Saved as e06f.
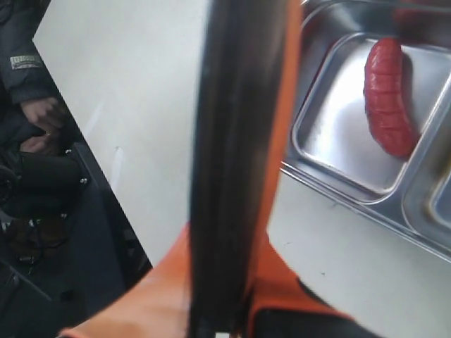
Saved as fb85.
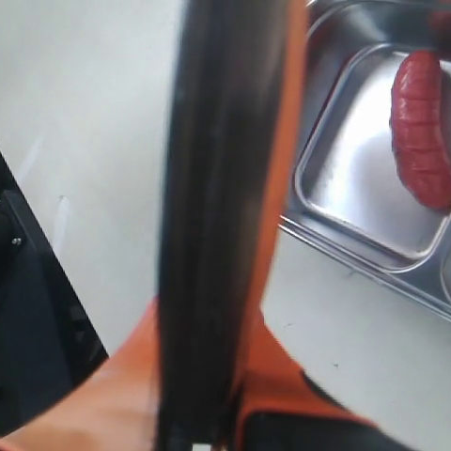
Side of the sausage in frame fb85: right.
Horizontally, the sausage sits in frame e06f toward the right.
